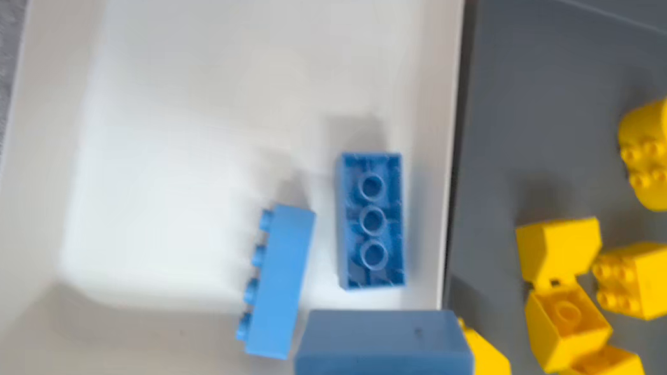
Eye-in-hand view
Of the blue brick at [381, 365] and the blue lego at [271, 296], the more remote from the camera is the blue lego.
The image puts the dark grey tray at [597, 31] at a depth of 27.7 cm.
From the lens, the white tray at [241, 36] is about 22.8 cm away.
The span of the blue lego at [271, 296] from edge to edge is 2.2 cm.
